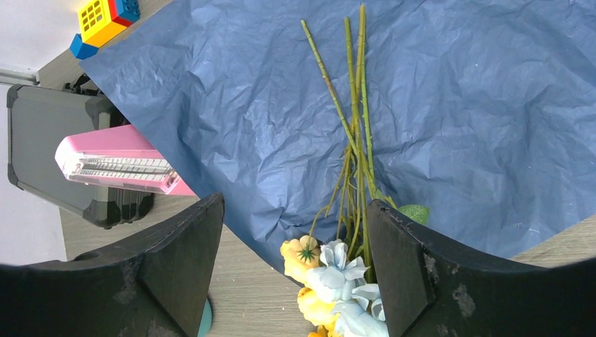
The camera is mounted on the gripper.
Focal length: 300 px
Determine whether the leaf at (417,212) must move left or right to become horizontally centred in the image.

left

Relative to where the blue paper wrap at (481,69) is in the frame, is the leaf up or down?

down

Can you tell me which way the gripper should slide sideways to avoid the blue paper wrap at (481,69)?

left

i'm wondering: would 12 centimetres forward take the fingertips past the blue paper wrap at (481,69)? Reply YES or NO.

NO

